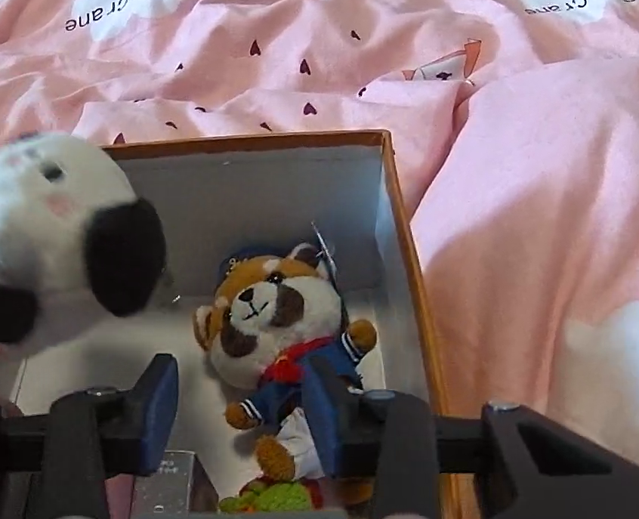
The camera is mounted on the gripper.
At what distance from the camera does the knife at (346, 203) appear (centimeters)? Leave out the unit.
Not visible

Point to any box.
(402, 239)

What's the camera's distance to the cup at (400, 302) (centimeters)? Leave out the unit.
Not visible

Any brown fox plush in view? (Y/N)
Y

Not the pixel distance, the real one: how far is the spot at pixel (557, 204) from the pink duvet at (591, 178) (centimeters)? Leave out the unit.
2.7

